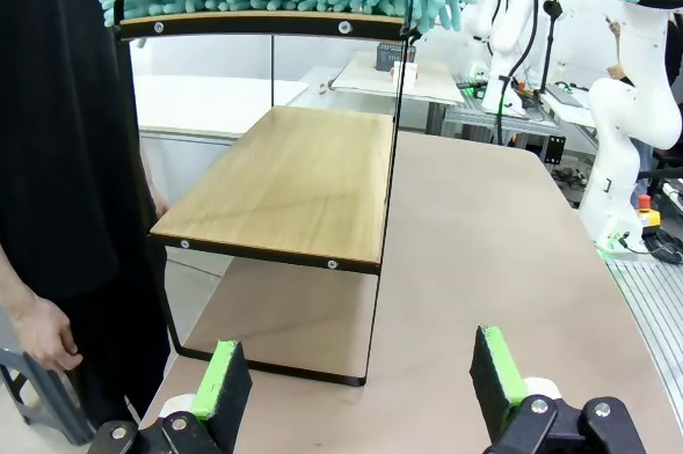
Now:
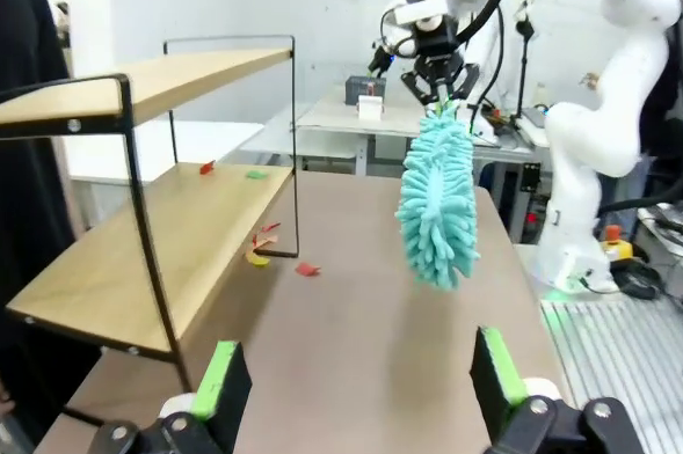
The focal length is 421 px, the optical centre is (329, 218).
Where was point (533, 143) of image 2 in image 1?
[559, 117]
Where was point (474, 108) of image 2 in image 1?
[506, 80]
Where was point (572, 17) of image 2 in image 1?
[592, 0]
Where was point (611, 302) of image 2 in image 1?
[644, 263]
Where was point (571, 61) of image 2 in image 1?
[589, 43]
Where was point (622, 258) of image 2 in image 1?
[652, 225]
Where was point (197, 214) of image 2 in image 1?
[326, 149]
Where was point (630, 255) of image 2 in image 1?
[658, 223]
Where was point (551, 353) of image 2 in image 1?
[618, 293]
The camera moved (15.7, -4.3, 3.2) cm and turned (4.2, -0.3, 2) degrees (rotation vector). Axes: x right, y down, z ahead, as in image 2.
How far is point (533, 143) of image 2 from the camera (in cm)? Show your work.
Same point in image 1: (559, 117)
Lens distortion: too large to triangulate
Depth by eye ≈ 178.7 cm
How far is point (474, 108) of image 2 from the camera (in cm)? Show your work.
Same point in image 1: (506, 80)
Lens distortion: too large to triangulate
Depth by eye ≈ 172.0 cm
